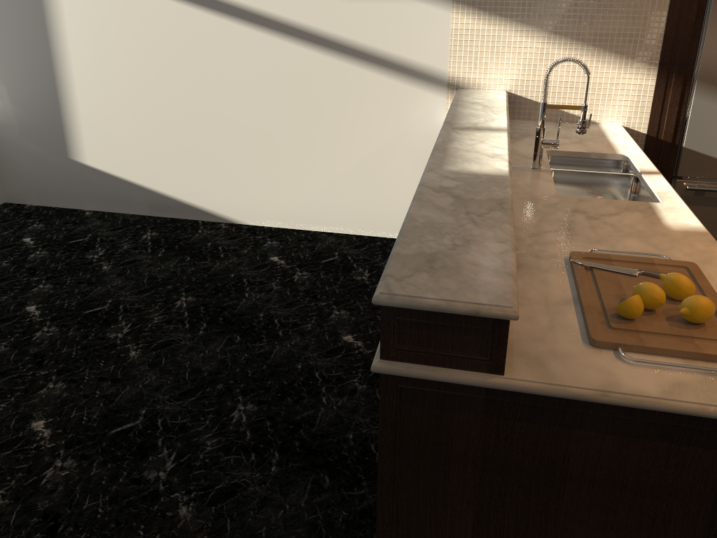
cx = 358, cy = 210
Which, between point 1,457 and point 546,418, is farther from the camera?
point 1,457

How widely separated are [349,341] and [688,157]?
2421 millimetres

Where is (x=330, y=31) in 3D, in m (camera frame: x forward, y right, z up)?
(4.06, -0.18, 1.17)

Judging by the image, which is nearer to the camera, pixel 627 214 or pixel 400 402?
pixel 400 402

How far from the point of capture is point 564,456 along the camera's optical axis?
4.89 ft

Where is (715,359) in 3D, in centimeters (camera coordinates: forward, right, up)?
(148, 85, -36)

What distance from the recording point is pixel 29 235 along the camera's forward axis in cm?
448

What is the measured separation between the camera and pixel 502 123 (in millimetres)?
3059

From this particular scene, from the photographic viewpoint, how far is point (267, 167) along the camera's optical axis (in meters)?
4.50

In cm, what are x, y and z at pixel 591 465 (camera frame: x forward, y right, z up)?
(148, 56, -61)

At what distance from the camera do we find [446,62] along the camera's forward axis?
3970 mm

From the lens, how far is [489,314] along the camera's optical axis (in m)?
1.36

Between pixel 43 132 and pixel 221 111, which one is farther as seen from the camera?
pixel 43 132

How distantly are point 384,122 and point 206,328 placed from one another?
5.93ft

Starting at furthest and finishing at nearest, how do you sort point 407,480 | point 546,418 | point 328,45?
point 328,45, point 407,480, point 546,418

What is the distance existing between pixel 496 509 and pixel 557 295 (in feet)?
1.97

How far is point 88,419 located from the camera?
103 inches

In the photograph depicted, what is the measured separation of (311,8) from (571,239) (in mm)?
2568

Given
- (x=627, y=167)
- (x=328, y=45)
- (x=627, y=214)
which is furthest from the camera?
(x=328, y=45)

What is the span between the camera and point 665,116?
3799 millimetres

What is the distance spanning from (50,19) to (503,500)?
14.5 feet

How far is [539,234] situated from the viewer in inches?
87.3

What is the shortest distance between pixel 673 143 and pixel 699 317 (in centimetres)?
262
